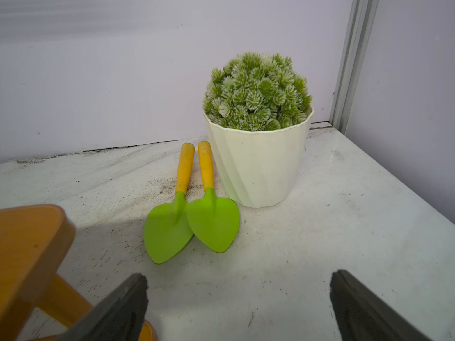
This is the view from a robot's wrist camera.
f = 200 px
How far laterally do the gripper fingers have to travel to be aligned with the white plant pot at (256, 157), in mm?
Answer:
20 millimetres to the right
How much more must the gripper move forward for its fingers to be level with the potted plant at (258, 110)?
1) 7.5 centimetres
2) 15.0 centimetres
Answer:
2)
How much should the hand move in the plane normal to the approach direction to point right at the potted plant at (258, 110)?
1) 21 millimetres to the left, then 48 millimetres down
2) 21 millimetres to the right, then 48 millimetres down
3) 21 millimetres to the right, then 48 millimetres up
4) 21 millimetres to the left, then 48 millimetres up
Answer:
3)
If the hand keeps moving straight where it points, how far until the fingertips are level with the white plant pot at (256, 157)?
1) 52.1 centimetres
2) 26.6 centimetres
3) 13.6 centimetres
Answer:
3)
